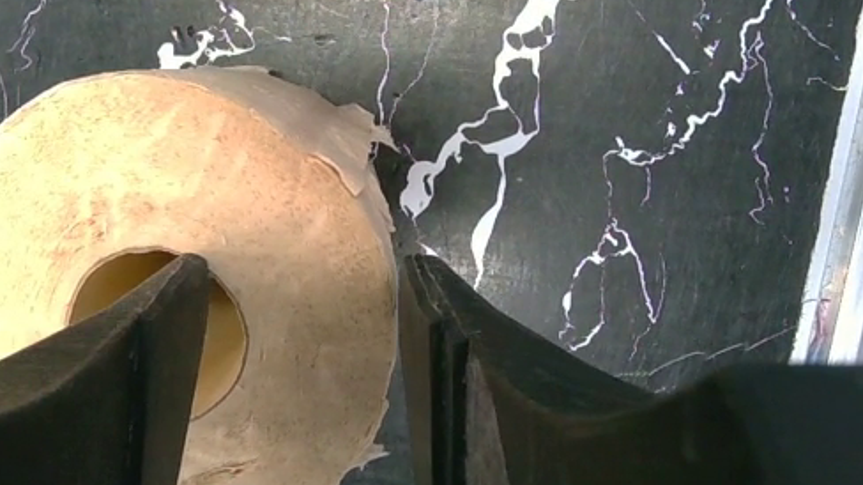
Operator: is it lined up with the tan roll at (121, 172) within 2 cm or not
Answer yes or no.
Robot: No
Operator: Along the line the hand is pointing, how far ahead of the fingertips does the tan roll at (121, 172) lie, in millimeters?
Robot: 14 mm
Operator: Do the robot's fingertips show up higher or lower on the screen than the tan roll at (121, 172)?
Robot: Lower
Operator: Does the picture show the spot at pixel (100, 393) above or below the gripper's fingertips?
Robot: Below
